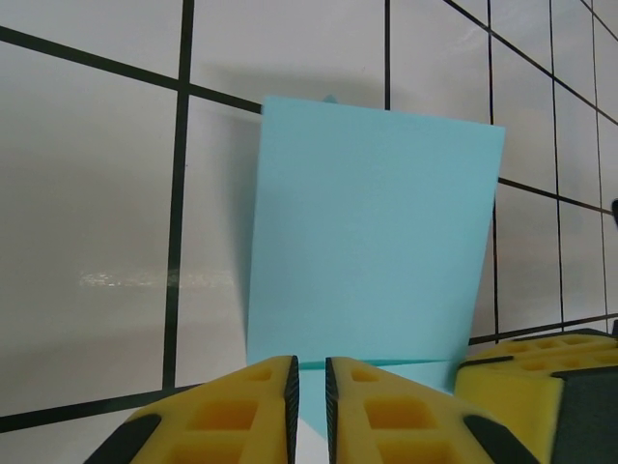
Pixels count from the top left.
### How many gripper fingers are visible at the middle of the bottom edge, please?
Two

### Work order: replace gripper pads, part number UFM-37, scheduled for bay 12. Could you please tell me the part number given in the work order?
UFM-37

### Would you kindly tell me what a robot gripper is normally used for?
Grasping and holding objects

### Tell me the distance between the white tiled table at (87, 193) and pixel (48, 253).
roughly 2 cm

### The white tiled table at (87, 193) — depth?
roughly 11 cm

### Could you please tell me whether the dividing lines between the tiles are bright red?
No, the lines between the tiles are dark, almost black.

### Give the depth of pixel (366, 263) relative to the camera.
roughly 14 cm

